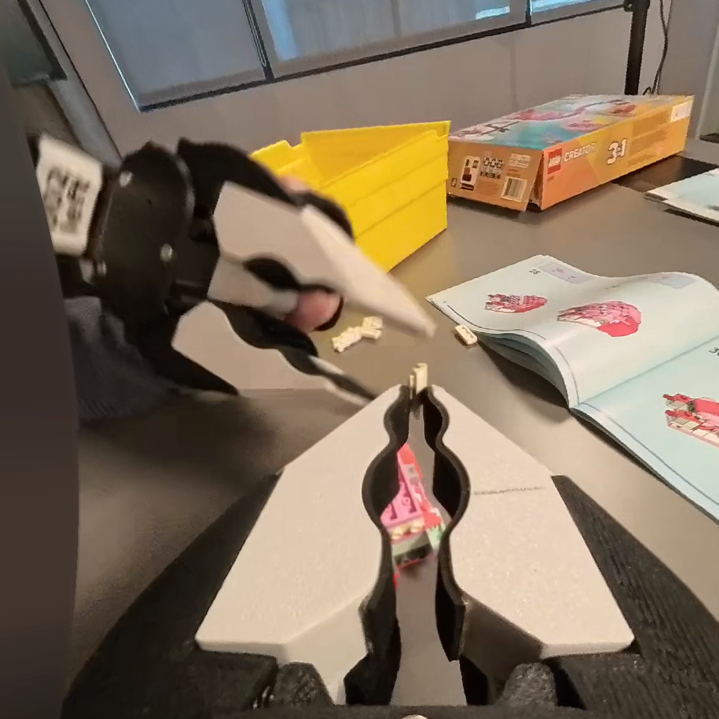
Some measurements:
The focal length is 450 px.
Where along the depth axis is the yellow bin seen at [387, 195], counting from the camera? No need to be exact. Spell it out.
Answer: forty-five centimetres
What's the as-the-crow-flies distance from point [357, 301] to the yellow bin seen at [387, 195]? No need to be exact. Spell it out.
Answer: thirty-one centimetres
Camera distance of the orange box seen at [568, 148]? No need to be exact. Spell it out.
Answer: fifty centimetres
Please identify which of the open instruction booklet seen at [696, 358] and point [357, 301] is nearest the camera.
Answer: point [357, 301]
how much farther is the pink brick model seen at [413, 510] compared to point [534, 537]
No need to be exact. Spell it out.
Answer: ten centimetres
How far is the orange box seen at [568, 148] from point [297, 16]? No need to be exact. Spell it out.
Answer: two hundred seventy-six centimetres
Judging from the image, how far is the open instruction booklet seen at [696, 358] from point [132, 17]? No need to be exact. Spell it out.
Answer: three hundred sixteen centimetres
